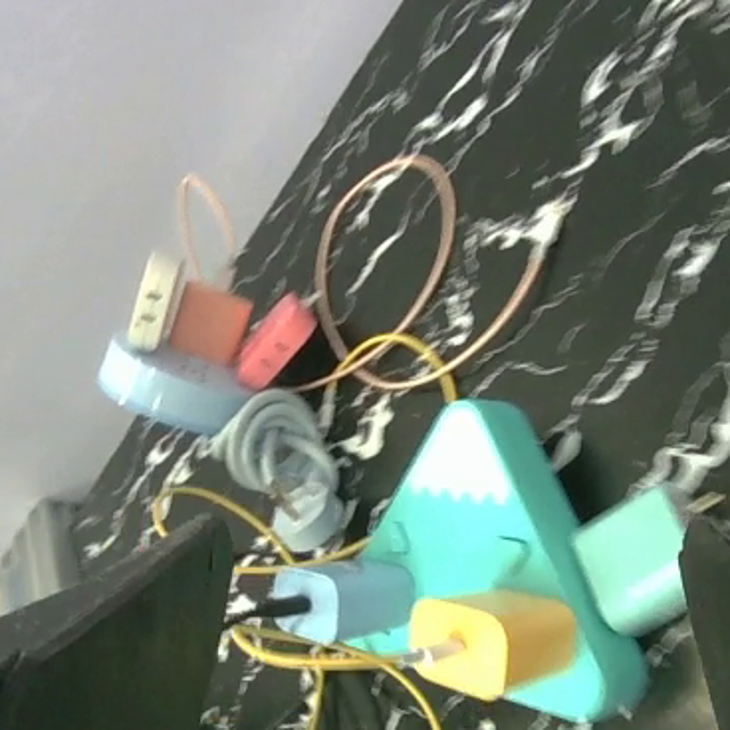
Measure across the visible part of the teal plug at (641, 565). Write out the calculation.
True size ~ 4.4 cm
Edge pixels: (613, 509), (668, 619)
Apparent size = sqrt((668 - 613)**2 + (619 - 509)**2) = 123 px
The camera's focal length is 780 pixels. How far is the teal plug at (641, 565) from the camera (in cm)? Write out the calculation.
Depth = focal length * true size / apparent size = 780 * 4.4 / 123 = 27.9 cm
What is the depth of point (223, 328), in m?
0.481
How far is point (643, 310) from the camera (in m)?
0.337
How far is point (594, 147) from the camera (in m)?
0.380
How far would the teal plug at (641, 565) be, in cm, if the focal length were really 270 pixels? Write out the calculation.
Depth = focal length * true size / apparent size = 270 * 4.4 / 123 = 9.7 cm
